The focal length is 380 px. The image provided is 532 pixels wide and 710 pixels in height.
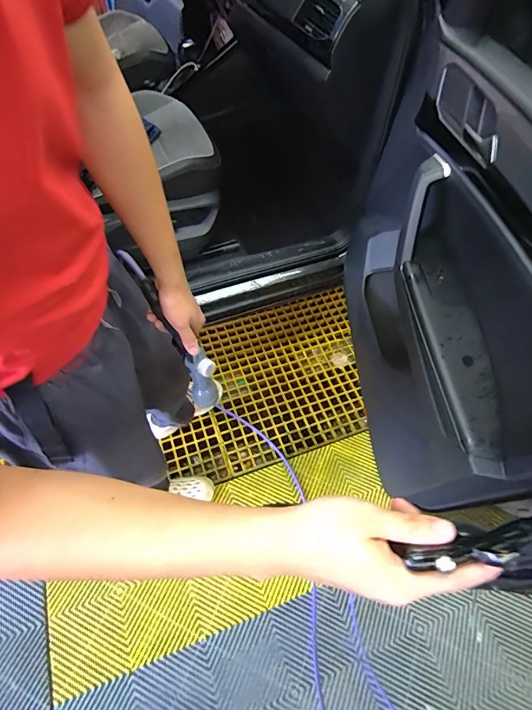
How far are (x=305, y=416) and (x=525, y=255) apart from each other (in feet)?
3.466

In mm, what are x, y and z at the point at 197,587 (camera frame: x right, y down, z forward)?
(-206, 697, 1147)

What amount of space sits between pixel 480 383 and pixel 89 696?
1.257 metres

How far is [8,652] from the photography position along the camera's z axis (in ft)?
3.469

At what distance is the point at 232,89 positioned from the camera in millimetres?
1433

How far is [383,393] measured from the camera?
820 mm

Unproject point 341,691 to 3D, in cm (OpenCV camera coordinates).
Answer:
(20.0, 89.5, 101.8)

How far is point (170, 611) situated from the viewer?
3.669ft

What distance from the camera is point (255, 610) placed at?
3.690ft

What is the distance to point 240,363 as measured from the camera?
1.581 meters

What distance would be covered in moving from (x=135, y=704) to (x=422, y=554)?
1.159 metres

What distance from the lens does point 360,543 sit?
0.278 meters

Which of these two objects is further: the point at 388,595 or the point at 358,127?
the point at 358,127

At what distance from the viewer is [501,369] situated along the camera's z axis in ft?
1.865

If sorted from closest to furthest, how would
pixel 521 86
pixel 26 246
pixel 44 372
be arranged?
pixel 26 246 < pixel 44 372 < pixel 521 86

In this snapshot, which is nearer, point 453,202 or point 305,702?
point 453,202

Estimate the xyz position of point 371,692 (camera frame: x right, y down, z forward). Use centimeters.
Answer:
(28.4, 91.2, 103.2)

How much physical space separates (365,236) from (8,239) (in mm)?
915

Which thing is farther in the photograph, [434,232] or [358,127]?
[358,127]

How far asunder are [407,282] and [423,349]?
0.476ft

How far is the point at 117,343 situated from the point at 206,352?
0.149 meters

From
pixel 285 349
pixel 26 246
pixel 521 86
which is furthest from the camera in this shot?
pixel 285 349

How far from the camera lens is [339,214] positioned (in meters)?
1.469
